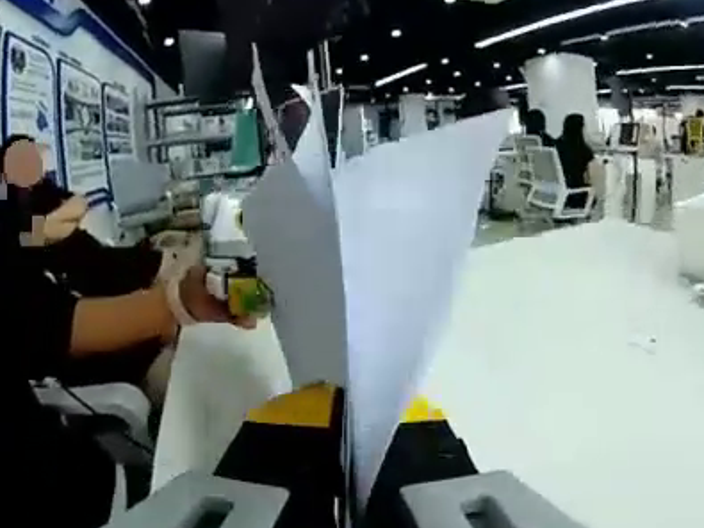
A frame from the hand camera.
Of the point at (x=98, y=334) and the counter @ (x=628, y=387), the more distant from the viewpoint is the point at (x=98, y=334).
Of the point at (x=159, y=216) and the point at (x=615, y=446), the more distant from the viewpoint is the point at (x=159, y=216).
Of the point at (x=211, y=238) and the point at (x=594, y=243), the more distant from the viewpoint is the point at (x=594, y=243).
